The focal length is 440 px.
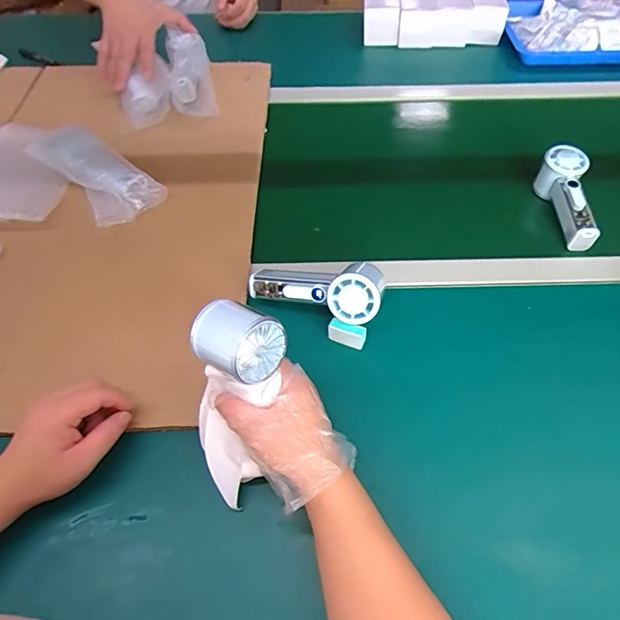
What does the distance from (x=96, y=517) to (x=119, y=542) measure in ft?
0.105

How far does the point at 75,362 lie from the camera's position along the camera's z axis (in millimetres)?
505

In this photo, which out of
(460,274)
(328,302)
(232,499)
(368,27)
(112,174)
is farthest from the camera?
(368,27)

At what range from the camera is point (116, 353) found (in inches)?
20.14

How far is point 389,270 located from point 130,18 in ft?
1.935

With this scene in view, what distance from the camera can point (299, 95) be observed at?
0.788 meters

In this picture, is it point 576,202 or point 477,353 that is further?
point 576,202

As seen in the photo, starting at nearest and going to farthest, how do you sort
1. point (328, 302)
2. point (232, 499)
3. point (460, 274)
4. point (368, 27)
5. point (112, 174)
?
point (232, 499) < point (328, 302) < point (460, 274) < point (112, 174) < point (368, 27)

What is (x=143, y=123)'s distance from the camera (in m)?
0.772

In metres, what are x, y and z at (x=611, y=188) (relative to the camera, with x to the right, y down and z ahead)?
(0.492, -0.198, 0.689)

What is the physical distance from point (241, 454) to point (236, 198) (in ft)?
1.156

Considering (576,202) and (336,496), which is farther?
(576,202)

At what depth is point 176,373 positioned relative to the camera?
489 mm

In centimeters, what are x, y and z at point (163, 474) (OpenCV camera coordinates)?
(-14.0, 15.9, 43.6)

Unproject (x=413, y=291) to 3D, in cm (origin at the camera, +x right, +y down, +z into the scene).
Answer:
(12.8, -2.2, 53.0)

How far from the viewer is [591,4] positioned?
87.7 cm

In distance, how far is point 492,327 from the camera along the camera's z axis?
0.513 metres

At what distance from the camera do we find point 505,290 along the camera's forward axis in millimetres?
533

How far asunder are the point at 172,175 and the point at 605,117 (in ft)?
3.072

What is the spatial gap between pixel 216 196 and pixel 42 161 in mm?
253

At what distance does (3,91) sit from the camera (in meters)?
0.780

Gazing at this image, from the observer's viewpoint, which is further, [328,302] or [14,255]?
[14,255]

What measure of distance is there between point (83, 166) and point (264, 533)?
1.785 ft
